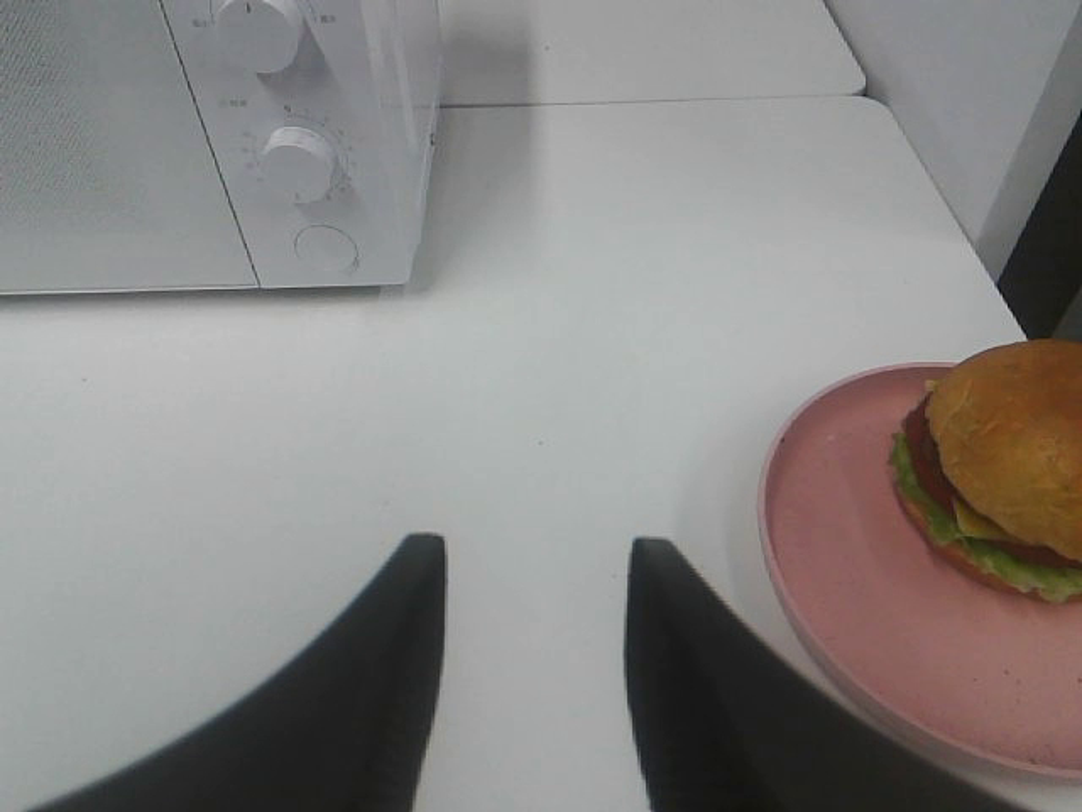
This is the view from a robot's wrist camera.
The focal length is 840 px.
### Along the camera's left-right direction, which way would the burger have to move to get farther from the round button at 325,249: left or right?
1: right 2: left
1

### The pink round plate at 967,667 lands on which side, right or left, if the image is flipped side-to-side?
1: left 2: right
1

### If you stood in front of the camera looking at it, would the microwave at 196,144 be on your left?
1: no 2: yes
1

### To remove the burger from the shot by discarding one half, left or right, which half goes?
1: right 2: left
1

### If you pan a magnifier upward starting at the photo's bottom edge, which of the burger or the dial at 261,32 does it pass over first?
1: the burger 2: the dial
1

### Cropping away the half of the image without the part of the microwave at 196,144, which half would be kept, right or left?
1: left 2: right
1

